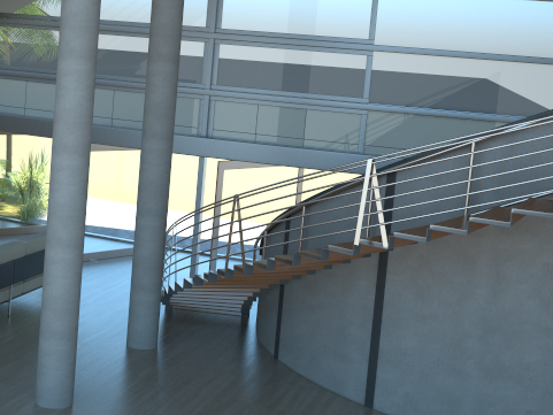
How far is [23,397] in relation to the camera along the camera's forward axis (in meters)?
10.3

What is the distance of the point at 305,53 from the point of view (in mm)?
15443

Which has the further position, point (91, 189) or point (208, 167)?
point (208, 167)

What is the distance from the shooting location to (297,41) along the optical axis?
50.5ft

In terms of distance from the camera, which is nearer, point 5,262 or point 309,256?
point 309,256

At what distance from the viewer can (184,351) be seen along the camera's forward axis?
12407 millimetres

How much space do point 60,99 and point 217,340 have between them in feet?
14.8

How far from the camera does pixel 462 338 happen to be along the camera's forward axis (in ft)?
34.2

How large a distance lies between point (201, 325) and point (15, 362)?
2.99m

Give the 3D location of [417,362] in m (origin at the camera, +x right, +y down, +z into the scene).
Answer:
(1.43, 1.58, 10.70)

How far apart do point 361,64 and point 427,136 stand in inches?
56.4

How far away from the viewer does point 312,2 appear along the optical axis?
15.3 metres

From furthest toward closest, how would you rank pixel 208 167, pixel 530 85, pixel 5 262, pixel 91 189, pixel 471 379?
pixel 208 167, pixel 91 189, pixel 530 85, pixel 5 262, pixel 471 379

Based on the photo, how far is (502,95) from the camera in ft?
49.5

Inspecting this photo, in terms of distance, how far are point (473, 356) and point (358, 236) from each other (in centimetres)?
192

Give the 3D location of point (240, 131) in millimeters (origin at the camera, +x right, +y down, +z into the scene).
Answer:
(-555, -1180, 15813)

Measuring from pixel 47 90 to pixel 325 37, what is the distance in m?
4.82

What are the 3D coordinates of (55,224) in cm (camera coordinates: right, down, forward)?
(-214, 17, 980)

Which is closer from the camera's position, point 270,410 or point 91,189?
point 270,410

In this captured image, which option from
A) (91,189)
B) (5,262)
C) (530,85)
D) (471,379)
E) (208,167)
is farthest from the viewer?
(208,167)

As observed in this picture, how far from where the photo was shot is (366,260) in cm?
1105

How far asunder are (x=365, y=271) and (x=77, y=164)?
3.33 meters

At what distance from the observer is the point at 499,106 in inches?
595
